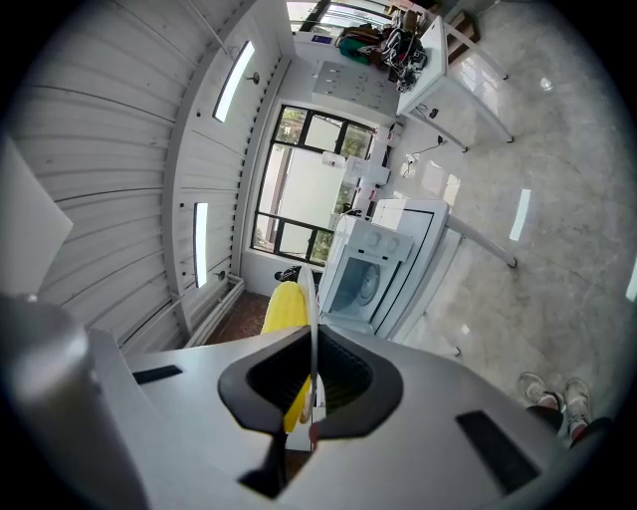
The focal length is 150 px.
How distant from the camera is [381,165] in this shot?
2681 mm

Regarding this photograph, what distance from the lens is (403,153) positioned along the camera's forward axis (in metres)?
2.135

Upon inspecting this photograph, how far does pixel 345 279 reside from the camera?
842 mm

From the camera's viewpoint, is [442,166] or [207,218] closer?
[442,166]

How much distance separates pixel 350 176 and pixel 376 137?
1009mm

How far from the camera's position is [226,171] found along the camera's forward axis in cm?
223.7

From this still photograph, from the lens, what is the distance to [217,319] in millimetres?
2451

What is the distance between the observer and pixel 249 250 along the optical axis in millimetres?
3523

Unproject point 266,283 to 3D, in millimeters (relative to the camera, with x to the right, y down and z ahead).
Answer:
(-1349, 805, 3750)

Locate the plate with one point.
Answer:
(310,310)

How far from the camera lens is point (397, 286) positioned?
0.558m

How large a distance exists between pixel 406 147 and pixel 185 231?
146.59 inches

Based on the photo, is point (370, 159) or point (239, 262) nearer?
point (370, 159)

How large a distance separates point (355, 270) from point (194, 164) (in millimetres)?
2326

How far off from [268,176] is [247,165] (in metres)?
0.554

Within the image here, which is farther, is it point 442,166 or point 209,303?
point 209,303

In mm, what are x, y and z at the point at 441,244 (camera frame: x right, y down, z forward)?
(434, -28, 442)

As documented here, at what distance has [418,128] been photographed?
1.707 metres

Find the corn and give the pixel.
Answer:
(285, 310)
